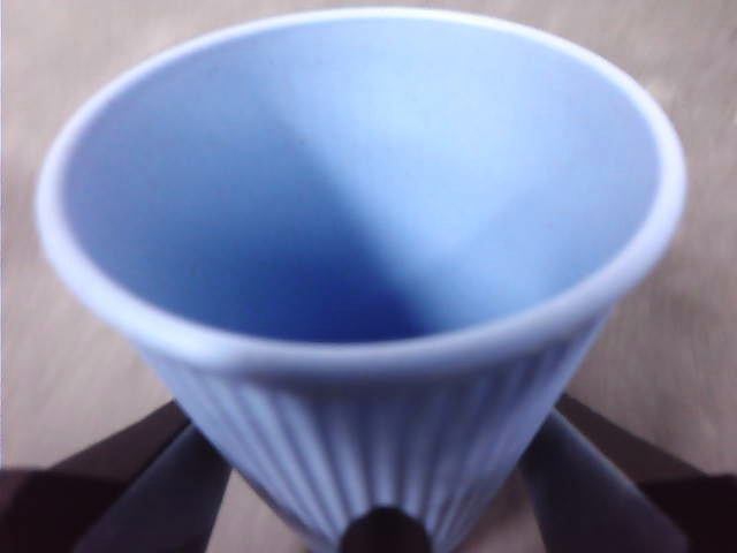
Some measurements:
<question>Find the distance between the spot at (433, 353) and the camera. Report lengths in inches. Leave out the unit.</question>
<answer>2.0</answer>
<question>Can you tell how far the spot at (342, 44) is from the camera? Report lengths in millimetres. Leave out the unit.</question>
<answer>108</answer>
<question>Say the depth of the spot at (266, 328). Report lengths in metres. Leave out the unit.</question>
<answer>0.130</answer>
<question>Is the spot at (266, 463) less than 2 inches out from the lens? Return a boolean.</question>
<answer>false</answer>
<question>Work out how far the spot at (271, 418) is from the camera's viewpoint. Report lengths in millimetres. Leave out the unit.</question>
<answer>61</answer>
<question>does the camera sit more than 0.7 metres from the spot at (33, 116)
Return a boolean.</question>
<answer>false</answer>
